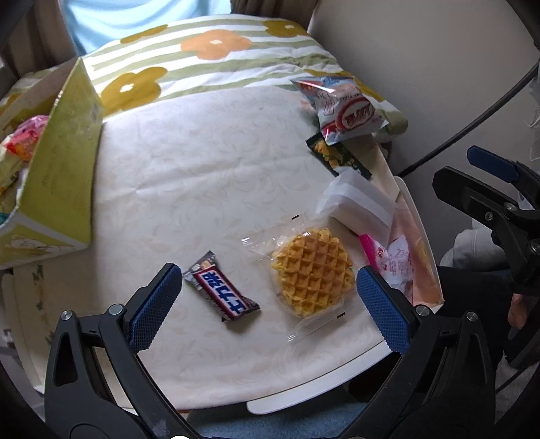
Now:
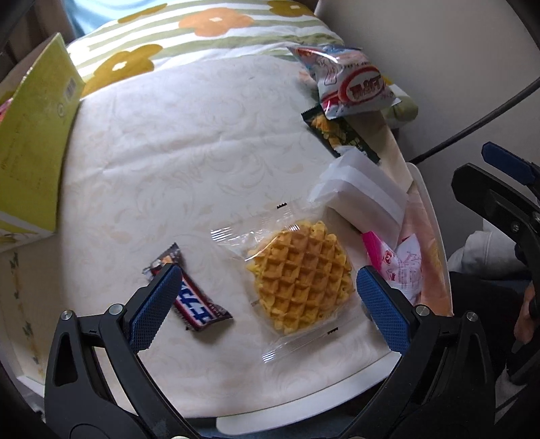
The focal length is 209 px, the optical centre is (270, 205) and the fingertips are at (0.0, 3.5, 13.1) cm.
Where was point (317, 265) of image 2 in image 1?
[325, 262]
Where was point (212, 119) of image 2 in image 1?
[232, 147]
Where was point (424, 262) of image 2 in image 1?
[413, 257]
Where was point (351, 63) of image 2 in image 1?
[346, 95]
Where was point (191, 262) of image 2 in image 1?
[224, 265]
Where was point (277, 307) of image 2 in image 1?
[297, 295]
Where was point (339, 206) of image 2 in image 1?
[340, 215]
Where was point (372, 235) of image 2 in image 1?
[367, 236]
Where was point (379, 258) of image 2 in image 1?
[374, 254]
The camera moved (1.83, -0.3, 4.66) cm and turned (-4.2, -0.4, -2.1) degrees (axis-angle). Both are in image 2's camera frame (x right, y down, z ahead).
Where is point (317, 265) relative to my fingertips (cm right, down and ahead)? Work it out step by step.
Same point in image 1: (325, 262)
Lens distortion: small
With the camera's turn undone = (325, 262) rotated by (4.2, 0.4, 2.1) degrees = (324, 248)
Disparity in y = 248 - 265 = -17 px
Pixels from centre = 248 - 205 = 43 px
Depth = (focal length * move down - pixels from centre * move ahead) / disparity = (209 * (-0.3) - 43 * 4.66) / (-17) = (-62.7 - 200.38) / (-17) = -263.08 / (-17) = 15.5 cm
Right of the camera ≈ 3.7 cm
Down from the camera ≈ 4.7 cm
From the fingertips = (right, down, depth) - fingertips = (3.7, 4.7, 15.5) - (0.0, 3.5, 13.1) = (3.7, 1.2, 2.4) cm
Between the fingers? no
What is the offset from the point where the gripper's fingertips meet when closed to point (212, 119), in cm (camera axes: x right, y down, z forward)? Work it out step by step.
Same point in image 1: (232, 147)
Lens distortion: too large to triangulate
Estimated depth ≈ 20.2 cm
Right of the camera ≈ -6.1 cm
Down from the camera ≈ -9.1 cm
From the fingertips = (right, down, depth) - fingertips = (-6.1, -9.1, 20.2) - (0.0, 3.5, 13.1) = (-6.1, -12.6, 7.1) cm
Between the fingers? no
